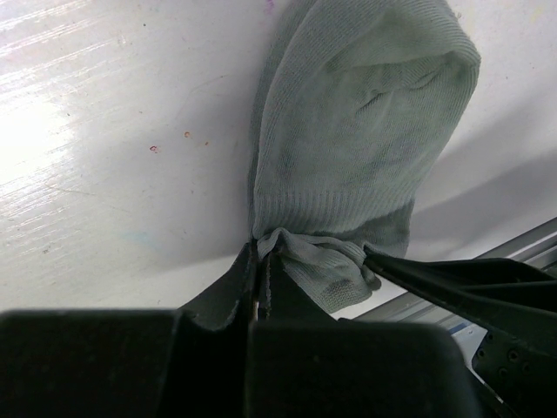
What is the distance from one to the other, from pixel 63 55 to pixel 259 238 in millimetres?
90

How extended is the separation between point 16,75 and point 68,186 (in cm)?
3.5

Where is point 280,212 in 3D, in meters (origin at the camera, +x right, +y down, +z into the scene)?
(0.001, 0.001, 0.138)

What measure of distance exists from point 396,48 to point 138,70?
81mm

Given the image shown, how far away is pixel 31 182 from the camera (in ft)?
0.35

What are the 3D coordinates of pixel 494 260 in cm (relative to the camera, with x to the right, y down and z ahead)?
(10.4, 2.4, 16.1)

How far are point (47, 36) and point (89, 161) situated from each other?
0.04m

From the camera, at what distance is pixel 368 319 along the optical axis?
0.736 ft

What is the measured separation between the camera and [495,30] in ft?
0.43

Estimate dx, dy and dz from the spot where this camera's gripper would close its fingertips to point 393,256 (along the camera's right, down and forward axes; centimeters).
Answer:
(6.4, 0.5, 2.0)

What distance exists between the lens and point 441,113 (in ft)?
0.43

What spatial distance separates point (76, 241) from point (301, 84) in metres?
0.10

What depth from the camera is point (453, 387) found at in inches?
1.17

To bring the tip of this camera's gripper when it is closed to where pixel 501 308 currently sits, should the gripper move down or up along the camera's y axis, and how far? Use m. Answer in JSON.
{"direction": "down", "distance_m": 0.017}

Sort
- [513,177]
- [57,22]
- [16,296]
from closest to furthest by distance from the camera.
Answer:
[57,22] < [16,296] < [513,177]

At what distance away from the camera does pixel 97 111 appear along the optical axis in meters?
0.10

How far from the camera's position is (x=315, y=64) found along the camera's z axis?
106 mm

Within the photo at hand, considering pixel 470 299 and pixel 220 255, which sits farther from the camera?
pixel 220 255

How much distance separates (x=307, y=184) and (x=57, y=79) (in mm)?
88

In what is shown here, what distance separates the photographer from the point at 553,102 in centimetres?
16.5

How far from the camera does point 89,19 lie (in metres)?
0.09

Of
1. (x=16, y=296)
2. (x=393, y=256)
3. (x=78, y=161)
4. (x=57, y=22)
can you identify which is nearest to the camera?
(x=57, y=22)

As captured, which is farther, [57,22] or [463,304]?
[463,304]

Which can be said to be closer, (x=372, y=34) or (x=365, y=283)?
(x=372, y=34)

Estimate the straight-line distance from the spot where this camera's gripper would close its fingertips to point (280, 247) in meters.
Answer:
0.01

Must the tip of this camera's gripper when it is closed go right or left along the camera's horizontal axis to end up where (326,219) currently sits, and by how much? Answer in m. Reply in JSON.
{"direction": "right", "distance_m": 0.027}

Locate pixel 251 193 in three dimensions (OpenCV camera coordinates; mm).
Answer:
(-10, -7, 136)
